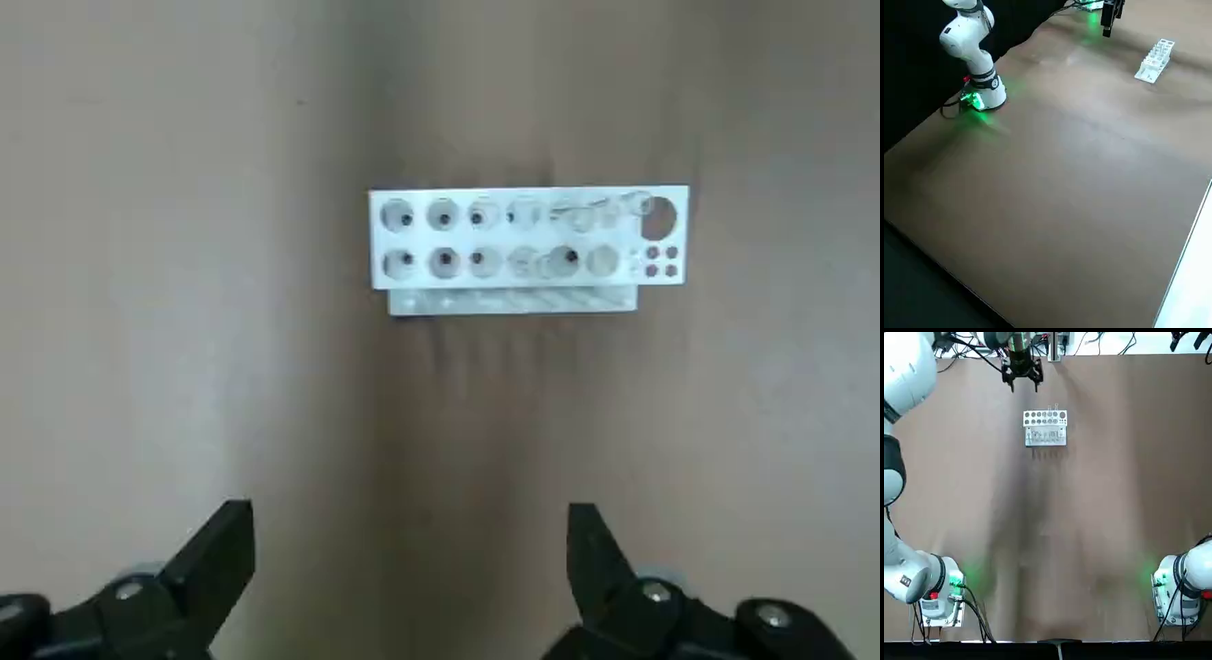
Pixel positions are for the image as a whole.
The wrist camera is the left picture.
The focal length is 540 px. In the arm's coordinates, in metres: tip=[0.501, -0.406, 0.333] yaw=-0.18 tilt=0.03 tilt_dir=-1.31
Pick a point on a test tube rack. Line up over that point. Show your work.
Test tube rack: pixel (529, 238)
Spot straight below the gripper: (433, 336)
Error right in the picture ≈ 0.070 m
Error up in the picture ≈ 0.084 m
Picture right, in the arm's axes = (cos(yaw), sin(yaw)) = (cos(-0.18), sin(-0.18)) = (0.984, -0.179)
Picture up, in the arm's axes = (-sin(yaw), cos(yaw)) = (0.179, 0.984)
Move = error right * picture right + error up * picture up = 0.070 * (0.984, -0.179) + 0.084 * (0.179, 0.984) = (0.084, 0.070) m
Goal = tip + move = (0.501, -0.406) + (0.084, 0.070) = (0.585, -0.336) m
Distance to move = sqrt(0.084^2 + 0.070^2) = 0.109 m
Lined up before moving (within 0.02 m)? 0.109 >= 0.02, so no
